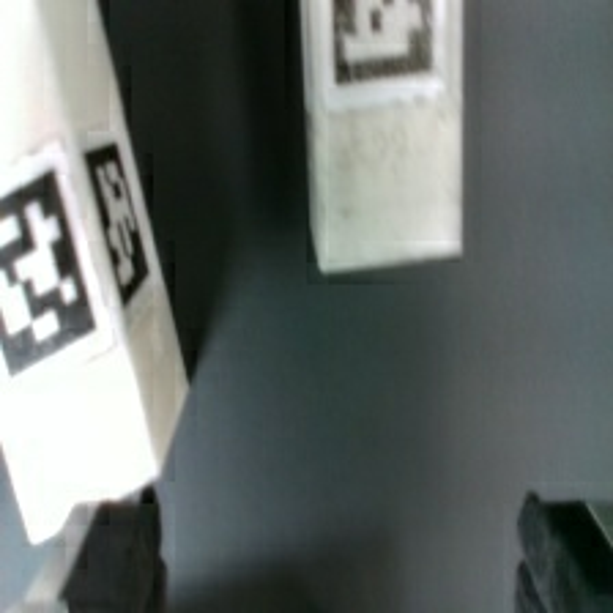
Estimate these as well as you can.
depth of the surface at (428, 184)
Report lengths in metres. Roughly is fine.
0.09 m
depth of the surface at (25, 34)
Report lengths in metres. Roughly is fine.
0.08 m
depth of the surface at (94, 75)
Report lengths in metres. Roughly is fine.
0.10 m
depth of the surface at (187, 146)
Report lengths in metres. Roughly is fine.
0.11 m
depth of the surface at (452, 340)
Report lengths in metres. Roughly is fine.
0.13 m
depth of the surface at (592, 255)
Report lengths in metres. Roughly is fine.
0.13 m
